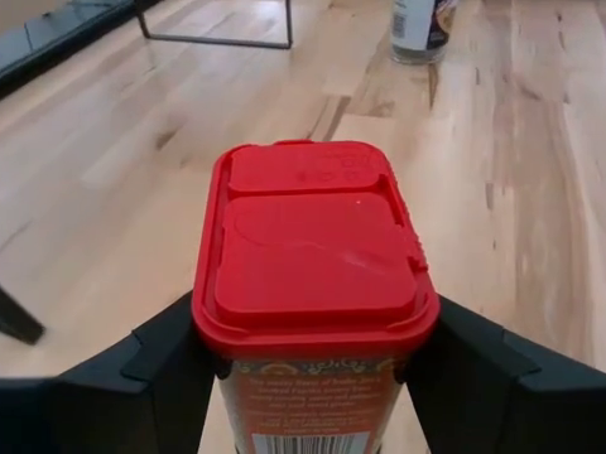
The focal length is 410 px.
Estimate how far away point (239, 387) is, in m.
0.08
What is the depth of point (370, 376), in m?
0.08
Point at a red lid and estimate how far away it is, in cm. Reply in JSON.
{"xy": [312, 288], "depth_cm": 7.3}
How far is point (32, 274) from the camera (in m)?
0.26
